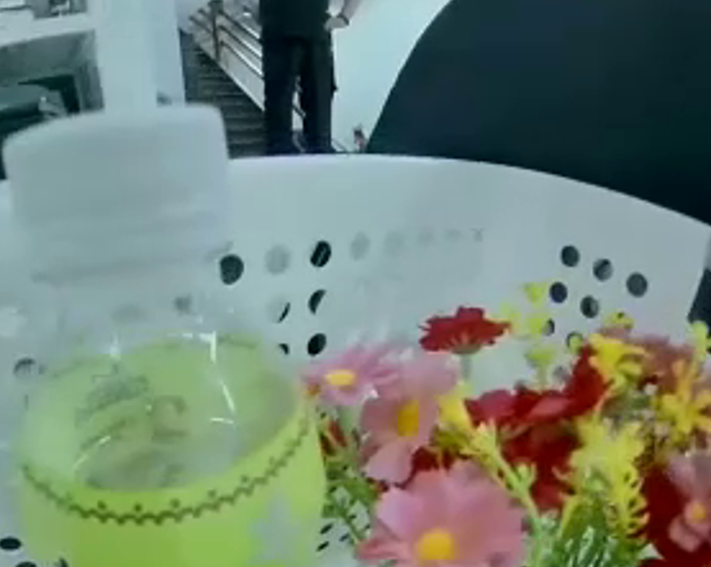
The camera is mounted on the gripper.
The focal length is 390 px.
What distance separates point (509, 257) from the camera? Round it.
Around 19cm.
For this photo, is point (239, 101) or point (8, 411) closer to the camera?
Point (8, 411).
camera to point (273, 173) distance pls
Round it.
Around 11cm.
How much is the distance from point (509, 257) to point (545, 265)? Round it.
Around 3cm.
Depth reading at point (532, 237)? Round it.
Around 20cm.
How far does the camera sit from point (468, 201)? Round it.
Around 17cm.
